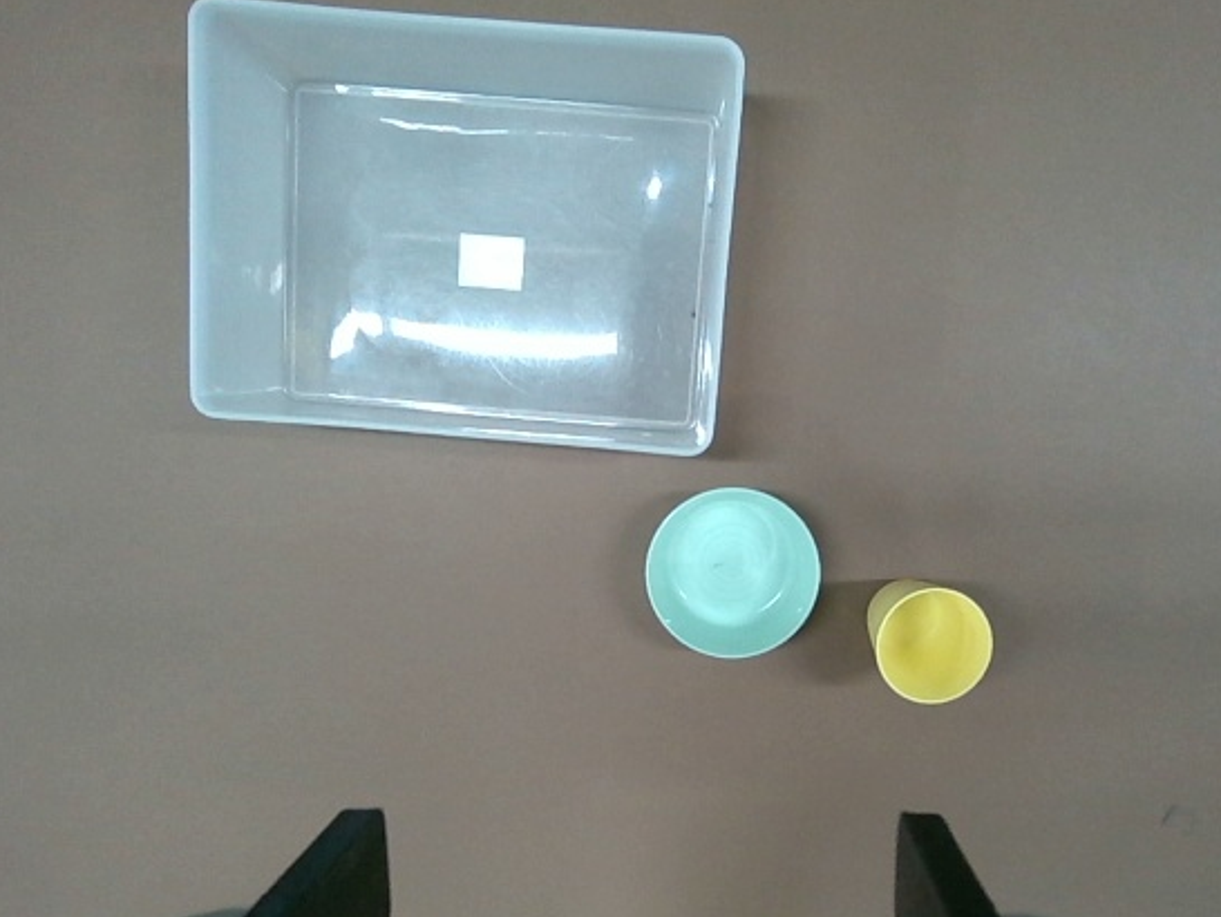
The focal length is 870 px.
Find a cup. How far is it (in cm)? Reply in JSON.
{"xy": [929, 634], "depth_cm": 62.7}
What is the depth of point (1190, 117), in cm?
58.9
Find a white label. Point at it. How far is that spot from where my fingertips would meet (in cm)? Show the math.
Where the fingertips would meet: pixel (641, 865), depth ≈ 16.4 cm
White label: pixel (493, 260), depth ≈ 60.5 cm
Forward = object depth - fingertip depth = 60.5 - 16.4 = 44.1 cm
Right of the fingertips ≈ -13.1 cm
Down from the fingertips ≈ -25.6 cm
Distance = √(forward² + right² + down²) = √(44.1² + (-13.1)² + (-25.6)²) = 52.6 cm
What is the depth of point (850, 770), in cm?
66.3
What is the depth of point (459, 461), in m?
0.627
